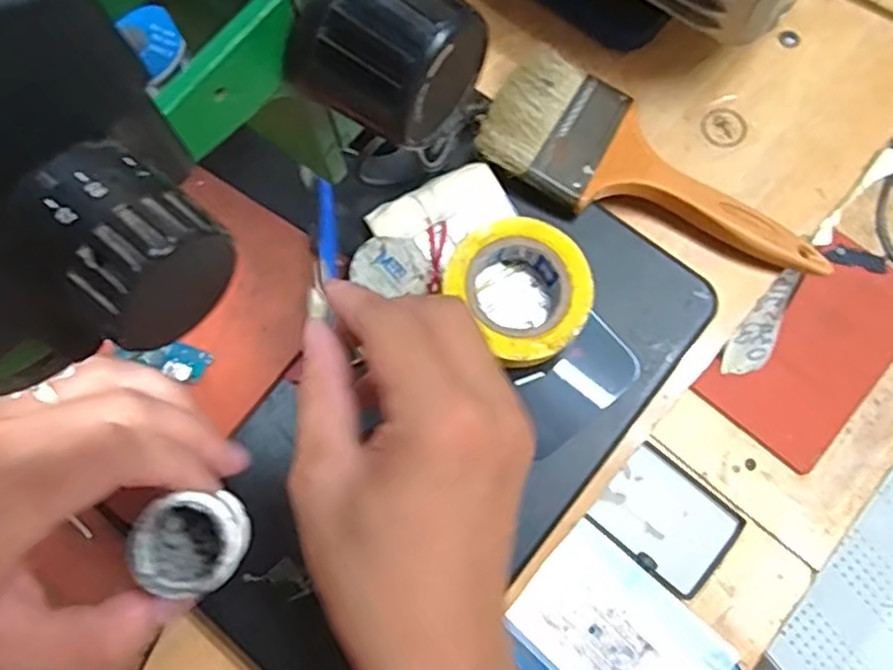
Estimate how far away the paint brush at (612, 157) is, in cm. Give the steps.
Edge pixels: (505, 78), (823, 274)
Real size across the line of sight ~ 18.5 cm
Size in the image = sqrt((823 - 505)**2 + (274 - 78)**2) = 374 px
Focal length ~ 690 px
Distance = focal length * real size / size in the image = 690 * 18.5 / 374 = 34.1 cm
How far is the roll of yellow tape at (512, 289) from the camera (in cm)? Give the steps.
Edge pixels: (474, 230), (570, 343)
Real size across the line of sight ~ 6.5 cm
Size in the image = sqrt((570 - 474)**2 + (343 - 230)**2) = 148 px
Distance = focal length * real size / size in the image = 690 * 6.5 / 148 = 30.3 cm
